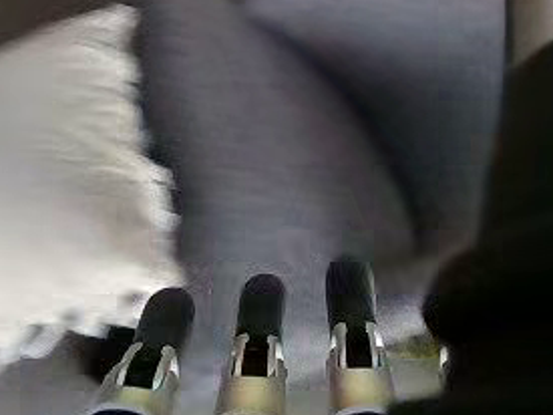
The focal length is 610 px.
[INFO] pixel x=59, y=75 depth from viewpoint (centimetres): 64.5
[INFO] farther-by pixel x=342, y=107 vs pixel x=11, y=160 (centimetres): 45.8
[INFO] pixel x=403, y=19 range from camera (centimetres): 102.8
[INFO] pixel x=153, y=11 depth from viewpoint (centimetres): 75.5
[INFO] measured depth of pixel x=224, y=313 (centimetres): 61.8
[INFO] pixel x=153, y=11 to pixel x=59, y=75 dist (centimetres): 17.1
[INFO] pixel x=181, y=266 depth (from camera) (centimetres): 65.1
